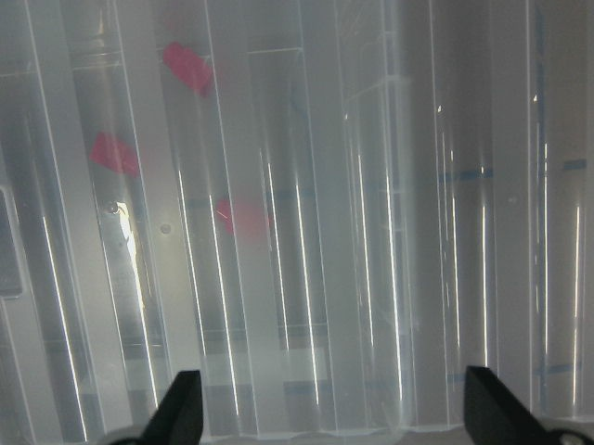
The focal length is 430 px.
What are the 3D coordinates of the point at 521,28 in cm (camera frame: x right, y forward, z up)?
(22.9, 44.7, 20.1)

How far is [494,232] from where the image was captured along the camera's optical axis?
483mm

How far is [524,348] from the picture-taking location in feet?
1.66

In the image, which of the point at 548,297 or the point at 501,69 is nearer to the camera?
the point at 501,69

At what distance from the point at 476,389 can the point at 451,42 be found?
16.13 inches

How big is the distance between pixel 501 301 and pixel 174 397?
459mm

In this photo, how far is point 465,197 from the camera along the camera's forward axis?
0.48m

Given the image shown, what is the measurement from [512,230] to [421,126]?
0.16 metres

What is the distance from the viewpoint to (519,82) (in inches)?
17.98

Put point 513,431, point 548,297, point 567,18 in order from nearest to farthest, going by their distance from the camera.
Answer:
point 513,431 < point 567,18 < point 548,297

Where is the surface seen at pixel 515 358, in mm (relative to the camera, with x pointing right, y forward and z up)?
(252, 507, -165)

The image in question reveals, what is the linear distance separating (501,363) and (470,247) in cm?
14.9

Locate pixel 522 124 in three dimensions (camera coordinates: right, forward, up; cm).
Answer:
(23.8, 46.4, 10.3)

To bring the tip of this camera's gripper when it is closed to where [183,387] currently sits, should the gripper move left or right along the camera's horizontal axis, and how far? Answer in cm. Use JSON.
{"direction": "left", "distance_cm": 4.7}

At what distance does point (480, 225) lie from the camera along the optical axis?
48.2 centimetres

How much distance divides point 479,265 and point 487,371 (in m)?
0.38

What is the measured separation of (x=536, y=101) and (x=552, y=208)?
0.12 meters

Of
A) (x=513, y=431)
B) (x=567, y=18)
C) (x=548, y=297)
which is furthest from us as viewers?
(x=548, y=297)

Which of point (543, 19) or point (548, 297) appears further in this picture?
point (548, 297)

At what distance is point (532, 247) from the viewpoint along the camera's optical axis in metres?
0.48

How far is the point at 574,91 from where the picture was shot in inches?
17.98

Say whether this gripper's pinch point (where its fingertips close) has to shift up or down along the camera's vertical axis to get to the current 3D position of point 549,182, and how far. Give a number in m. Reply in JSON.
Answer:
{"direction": "up", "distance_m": 0.102}

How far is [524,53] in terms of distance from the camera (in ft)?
1.48

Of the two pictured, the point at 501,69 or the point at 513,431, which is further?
the point at 501,69

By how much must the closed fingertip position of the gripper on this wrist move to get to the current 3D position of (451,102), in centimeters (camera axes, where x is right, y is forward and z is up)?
(14.9, 30.2, 18.6)

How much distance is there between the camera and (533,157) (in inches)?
18.47

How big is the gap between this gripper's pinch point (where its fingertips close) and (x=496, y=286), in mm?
396
